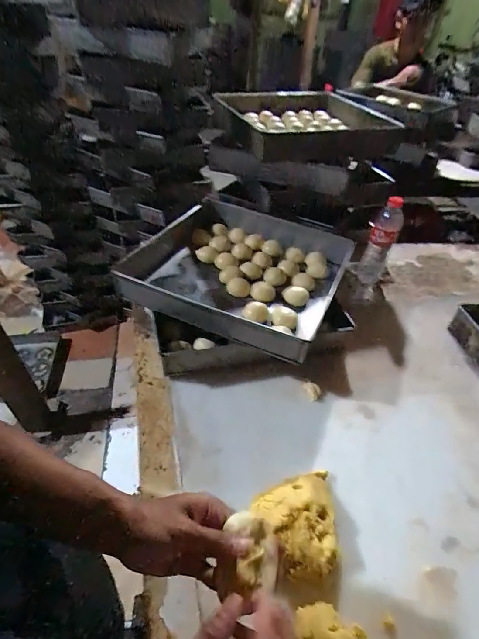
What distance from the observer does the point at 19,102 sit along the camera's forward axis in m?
1.364

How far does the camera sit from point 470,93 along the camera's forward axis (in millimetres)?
1651

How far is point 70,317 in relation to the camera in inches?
81.70

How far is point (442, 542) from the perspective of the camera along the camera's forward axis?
48.3 centimetres

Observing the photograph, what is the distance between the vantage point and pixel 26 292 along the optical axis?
247.7 cm

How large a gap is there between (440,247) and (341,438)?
94.8 cm

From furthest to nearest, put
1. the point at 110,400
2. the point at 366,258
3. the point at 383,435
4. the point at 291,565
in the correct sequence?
1. the point at 110,400
2. the point at 366,258
3. the point at 383,435
4. the point at 291,565

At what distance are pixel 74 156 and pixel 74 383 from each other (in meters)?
1.078

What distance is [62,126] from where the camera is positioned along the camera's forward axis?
4.948 feet

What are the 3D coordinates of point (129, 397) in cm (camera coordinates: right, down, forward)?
(-57.1, 41.0, 178.2)

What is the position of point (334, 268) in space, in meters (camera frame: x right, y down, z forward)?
(0.241, -0.123, 0.884)

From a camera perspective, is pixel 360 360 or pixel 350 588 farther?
pixel 360 360

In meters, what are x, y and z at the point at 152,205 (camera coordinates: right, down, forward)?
(-0.363, -0.466, 1.508)

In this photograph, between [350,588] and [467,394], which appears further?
[467,394]

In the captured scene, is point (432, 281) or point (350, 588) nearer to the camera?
point (350, 588)

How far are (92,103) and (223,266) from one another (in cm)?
92.6

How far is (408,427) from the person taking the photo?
0.631m

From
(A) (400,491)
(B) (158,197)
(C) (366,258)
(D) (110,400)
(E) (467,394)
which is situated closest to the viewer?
(A) (400,491)

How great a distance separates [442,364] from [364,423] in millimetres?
272

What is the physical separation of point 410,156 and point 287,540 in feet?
6.561

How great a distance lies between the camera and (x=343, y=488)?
54.5cm

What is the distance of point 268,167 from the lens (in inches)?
37.38

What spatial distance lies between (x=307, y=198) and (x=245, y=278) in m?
0.433
